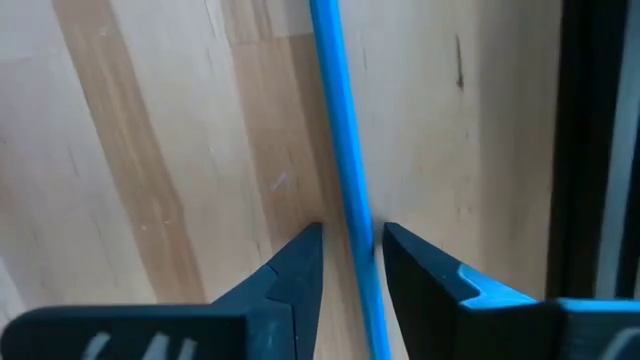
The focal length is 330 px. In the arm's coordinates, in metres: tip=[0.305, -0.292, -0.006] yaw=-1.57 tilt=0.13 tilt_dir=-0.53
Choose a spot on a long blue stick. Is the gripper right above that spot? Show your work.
Long blue stick: at (344, 190)
Spot straight below the gripper: (358, 236)
Error right in the image ≈ -0.005 m
Error up in the image ≈ 0.017 m
Image right, in the arm's axes = (cos(yaw), sin(yaw)) = (cos(-1.57), sin(-1.57)) = (0.001, -1.000)
Image up, in the arm's axes = (-sin(yaw), cos(yaw)) = (1.000, 0.001)
Move = error right · image right + error up · image up = -0.005 · (0.001, -1.000) + 0.017 · (1.000, 0.001) = (0.017, 0.005) m
Goal = tip + move = (0.305, -0.292) + (0.017, 0.005) = (0.322, -0.287) m
Distance to move = √(0.017² + 0.005²) = 0.018 m
Lined up (within 0.02 m)? 0.018 < 0.02, so yes
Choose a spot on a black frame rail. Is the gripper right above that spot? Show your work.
Black frame rail: at (595, 150)
Spot straight below the gripper: (358, 236)
Error right in the image ≈ 0.071 m
Error up in the image ≈ 0.030 m
Image right, in the arm's axes = (cos(yaw), sin(yaw)) = (cos(-1.57), sin(-1.57)) = (0.001, -1.000)
Image up, in the arm's axes = (-sin(yaw), cos(yaw)) = (1.000, 0.001)
Move = error right · image right + error up · image up = 0.071 · (0.001, -1.000) + 0.030 · (1.000, 0.001) = (0.030, -0.071) m
Goal = tip + move = (0.305, -0.292) + (0.030, -0.071) = (0.335, -0.363) m
Distance to move = √(0.030² + (-0.071)²) = 0.077 m
Lined up (within 0.02 m)? 0.077 ≥ 0.02, so no
